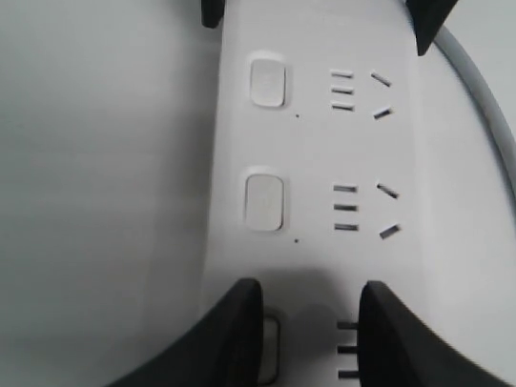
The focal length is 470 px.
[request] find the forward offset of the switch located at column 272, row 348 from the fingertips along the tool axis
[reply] 6 mm
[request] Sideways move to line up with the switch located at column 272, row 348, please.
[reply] 10 mm left
